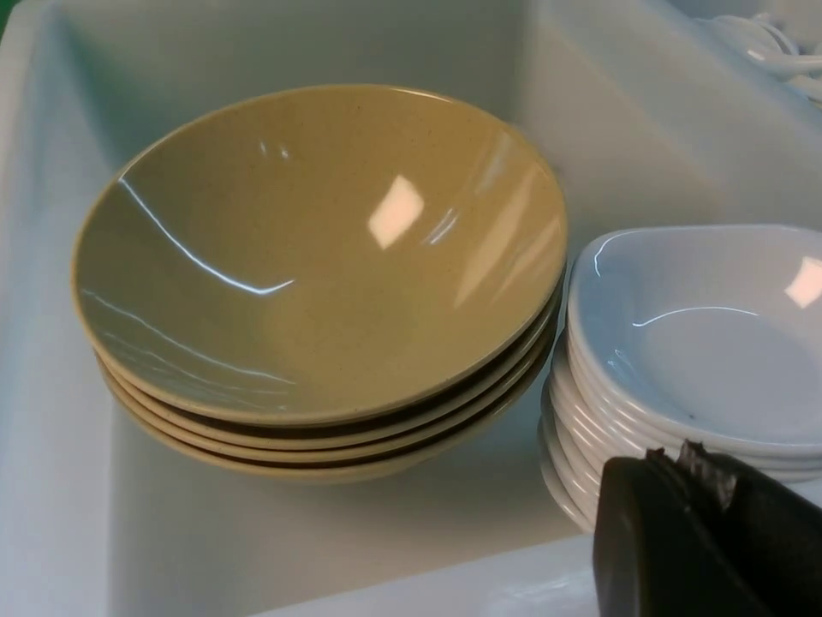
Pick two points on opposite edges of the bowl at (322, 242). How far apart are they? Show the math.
Actual size ~ 21.6 cm
Opposite edges: (75, 303), (563, 208)
Apparent size = sqrt((563 - 75)**2 + (303 - 208)**2) = 497 px
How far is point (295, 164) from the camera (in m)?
0.429
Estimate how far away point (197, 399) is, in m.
0.317
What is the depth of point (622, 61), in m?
0.500
